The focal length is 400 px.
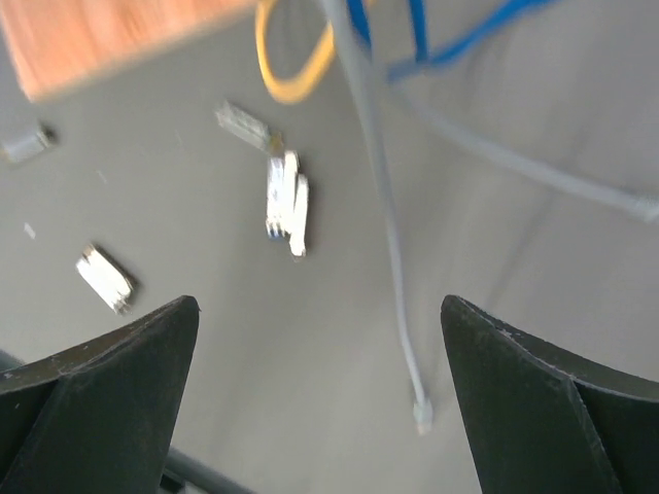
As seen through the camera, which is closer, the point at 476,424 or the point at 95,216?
the point at 476,424

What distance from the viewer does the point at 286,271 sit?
32.7cm

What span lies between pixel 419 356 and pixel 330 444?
0.346ft

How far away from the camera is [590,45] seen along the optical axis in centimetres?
28.0

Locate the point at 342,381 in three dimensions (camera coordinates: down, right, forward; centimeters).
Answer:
(10.6, 1.1, 32.6)

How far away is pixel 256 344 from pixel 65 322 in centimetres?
18.4

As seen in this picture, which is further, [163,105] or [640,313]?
[163,105]

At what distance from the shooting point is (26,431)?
2.49 inches

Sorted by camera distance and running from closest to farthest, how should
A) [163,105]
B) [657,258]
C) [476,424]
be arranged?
[476,424], [657,258], [163,105]

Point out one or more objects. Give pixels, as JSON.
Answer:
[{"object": "thin grey cable", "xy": [379, 162]}, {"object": "small clear plug", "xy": [420, 414]}]

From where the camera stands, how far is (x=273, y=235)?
0.32 m

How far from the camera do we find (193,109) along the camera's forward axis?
0.33m

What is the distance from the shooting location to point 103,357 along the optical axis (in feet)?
0.29

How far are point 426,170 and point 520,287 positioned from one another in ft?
0.37

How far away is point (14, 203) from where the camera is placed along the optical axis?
364 mm

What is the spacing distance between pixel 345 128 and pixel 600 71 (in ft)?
0.60

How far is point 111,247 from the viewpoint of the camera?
0.35 m

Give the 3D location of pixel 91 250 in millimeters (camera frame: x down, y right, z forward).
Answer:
(0, -209, 351)
